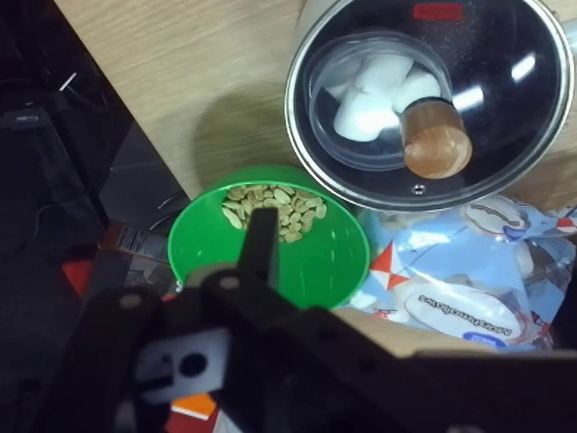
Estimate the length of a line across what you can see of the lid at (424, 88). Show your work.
True size ≈ 15.9 cm
Edge pixels: (287, 88), (571, 88)
Size in the image = 571 - 287 = 284 px
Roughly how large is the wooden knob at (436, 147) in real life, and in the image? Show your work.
True size ≈ 4.3 cm
Edge pixels: (432, 98), (440, 178)
Size in the image = √((440 - 432)² + (178 - 98)²) = 80 px
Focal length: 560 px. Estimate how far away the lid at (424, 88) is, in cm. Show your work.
Depth = focal length × true size / size in the image = 560 × 15.9 / 284 = 31.4 cm
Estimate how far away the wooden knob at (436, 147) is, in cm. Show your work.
Depth = focal length × true size / size in the image = 560 × 4.3 / 80 = 30.1 cm
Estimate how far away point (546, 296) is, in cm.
45.3
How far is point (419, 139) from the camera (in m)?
0.284
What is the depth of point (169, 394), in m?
0.112
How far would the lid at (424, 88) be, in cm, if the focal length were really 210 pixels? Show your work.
Depth = focal length × true size / size in the image = 210 × 15.9 / 284 = 11.8 cm
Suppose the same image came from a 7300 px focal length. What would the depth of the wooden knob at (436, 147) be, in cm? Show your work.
Depth = focal length × true size / size in the image = 7300 × 4.3 / 80 = 392.4 cm
